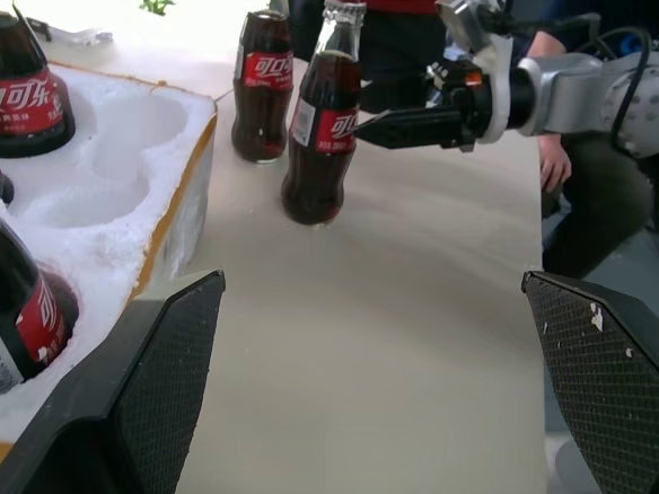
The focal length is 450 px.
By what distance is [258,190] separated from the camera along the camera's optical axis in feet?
1.374

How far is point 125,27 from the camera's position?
26.12 inches

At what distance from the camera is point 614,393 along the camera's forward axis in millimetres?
70

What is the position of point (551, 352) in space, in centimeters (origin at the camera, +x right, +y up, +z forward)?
(4.6, -2.2, 9.1)

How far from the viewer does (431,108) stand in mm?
324

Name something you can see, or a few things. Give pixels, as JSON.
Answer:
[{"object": "person", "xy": [588, 148]}]

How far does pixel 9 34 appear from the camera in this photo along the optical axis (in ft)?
0.813

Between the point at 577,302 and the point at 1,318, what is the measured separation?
6.71 inches

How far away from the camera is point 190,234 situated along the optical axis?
30.1 cm

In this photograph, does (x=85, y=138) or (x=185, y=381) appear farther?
(x=85, y=138)

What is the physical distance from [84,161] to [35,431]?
258mm

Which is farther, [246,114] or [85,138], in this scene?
[246,114]

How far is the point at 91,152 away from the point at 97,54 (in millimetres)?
388

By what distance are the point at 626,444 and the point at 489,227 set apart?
389 mm

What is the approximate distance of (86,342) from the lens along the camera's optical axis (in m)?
0.170

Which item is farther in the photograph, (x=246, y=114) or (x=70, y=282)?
(x=246, y=114)

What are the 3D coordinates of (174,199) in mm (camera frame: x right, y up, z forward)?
(-83, 26, 239)

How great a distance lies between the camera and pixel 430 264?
0.378m
